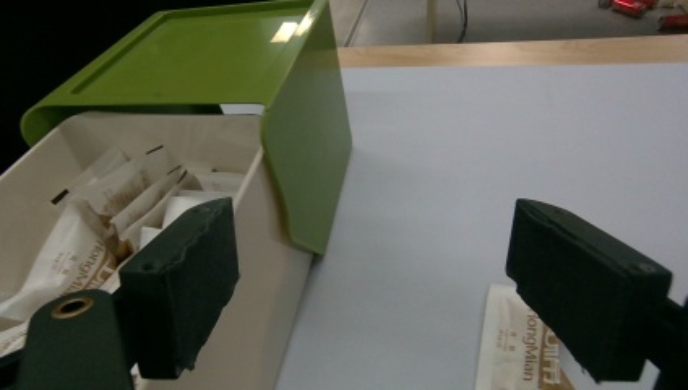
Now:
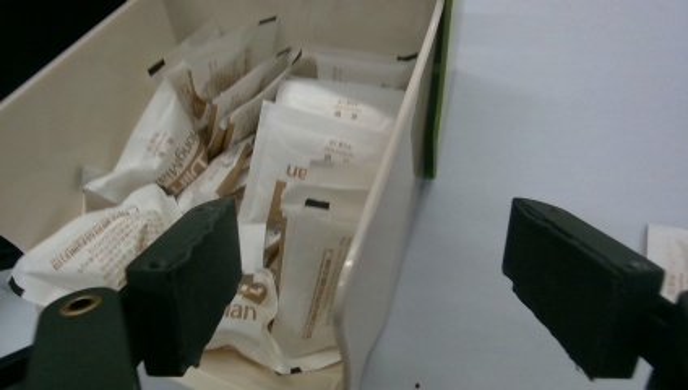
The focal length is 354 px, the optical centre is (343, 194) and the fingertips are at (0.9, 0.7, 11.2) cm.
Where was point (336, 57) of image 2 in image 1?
[213, 176]
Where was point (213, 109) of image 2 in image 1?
[113, 225]
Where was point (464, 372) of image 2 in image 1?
out of view
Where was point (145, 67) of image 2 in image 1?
[48, 199]
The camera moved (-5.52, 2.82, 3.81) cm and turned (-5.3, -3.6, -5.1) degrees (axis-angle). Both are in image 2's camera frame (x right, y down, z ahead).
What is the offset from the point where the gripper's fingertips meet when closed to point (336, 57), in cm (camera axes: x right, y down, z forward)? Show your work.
Match in image 1: (213, 176)
Lens distortion: small
Without the rotation = (213, 176) rotated by (5.3, 3.6, 5.1) degrees = (240, 133)
Disparity in x = 240 − 336 = -96 px
Pixels from centre = 240 − 343 = -103 px
Depth = (focal length × move right − pixels from centre × move ahead) ÷ disparity = (354 × (-5.52) − (-103) × 3.81) ÷ (-96) = (-1954.08 − (-392.43)) ÷ (-96) = -1561.65 ÷ (-96) = 16.3 cm
Right of the camera = (x − centre x) × depth ÷ focal length = (336 − 343) × 16.3 ÷ 354 = -0.3 cm
Down from the camera = (y − centre y) × depth ÷ focal length = (57 − 194) × 16.3 ÷ 354 = -6.3 cm
From the fingertips = (right, down, depth) − fingertips = (-0.3, -6.3, 16.3) − (0.9, 0.7, 11.2) = (-1.2, -7.0, 5.1) cm
Between the fingers? no
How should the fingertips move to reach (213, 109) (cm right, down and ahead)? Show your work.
Match in image 1: (113, 225)
Lens distortion: small
Without the rotation = (113, 225) rotated by (5.3, 3.6, 5.1) degrees = (143, 173)
Disparity in x = 143 − 213 = -70 px
Pixels from centre = 143 − 343 = -200 px
Depth = (focal length × move right − pixels from centre × move ahead) ÷ disparity = (354 × (-5.52) − (-200) × 3.81) ÷ (-70) = (-1954.08 − (-762)) ÷ (-70) = -1192.08 ÷ (-70) = 17.0 cm
Right of the camera = (x − centre x) × depth ÷ focal length = (213 − 343) × 17.0 ÷ 354 = -6.2 cm
Down from the camera = (y − centre y) × depth ÷ focal length = (109 − 194) × 17.0 ÷ 354 = -4.1 cm
From the fingertips = (right, down, depth) − fingertips = (-6.2, -4.1, 17.0) − (0.9, 0.7, 11.2) = (-7.1, -4.8, 5.8) cm
Between the fingers? no
